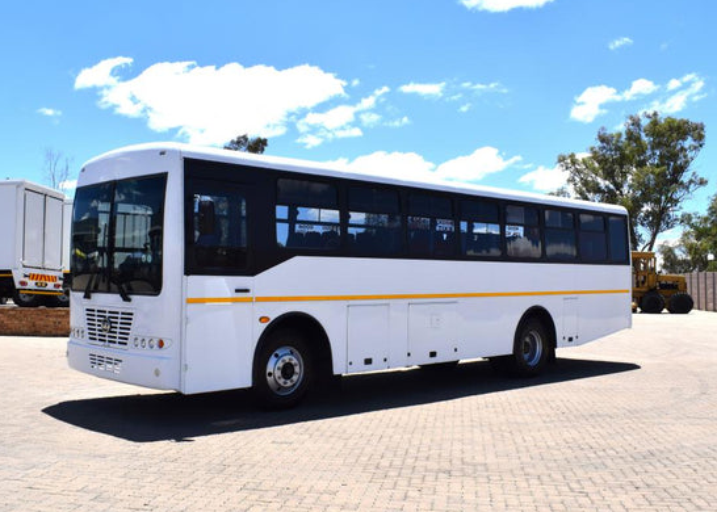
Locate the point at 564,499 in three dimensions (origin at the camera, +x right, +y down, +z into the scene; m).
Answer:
(1.60, 1.90, 5.75)

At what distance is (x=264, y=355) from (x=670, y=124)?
62085mm

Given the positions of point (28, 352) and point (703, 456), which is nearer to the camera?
point (703, 456)

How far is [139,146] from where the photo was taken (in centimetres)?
892

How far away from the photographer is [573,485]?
6.18 m

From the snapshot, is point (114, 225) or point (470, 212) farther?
point (470, 212)

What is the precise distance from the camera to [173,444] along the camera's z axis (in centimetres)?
756

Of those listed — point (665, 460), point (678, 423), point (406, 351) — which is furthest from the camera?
point (406, 351)

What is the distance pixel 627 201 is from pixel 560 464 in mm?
59752

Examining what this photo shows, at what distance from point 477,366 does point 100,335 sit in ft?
28.2

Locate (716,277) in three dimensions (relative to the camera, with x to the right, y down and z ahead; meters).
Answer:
(20.78, 1.25, 42.99)

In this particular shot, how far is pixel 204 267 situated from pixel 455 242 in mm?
4837

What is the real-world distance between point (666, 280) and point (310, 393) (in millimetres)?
33592

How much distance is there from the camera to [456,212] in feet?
39.4

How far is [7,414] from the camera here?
29.6 feet

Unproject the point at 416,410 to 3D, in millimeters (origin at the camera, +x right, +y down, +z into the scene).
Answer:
(786, 2080, 9892)

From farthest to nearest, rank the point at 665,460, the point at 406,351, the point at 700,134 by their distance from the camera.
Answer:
the point at 700,134, the point at 406,351, the point at 665,460

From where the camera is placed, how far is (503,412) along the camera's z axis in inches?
383

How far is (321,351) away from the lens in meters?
9.74

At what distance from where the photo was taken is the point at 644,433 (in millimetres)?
8343

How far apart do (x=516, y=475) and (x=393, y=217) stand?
16.9ft

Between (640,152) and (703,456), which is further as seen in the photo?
(640,152)

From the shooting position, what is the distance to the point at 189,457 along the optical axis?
6.98 metres
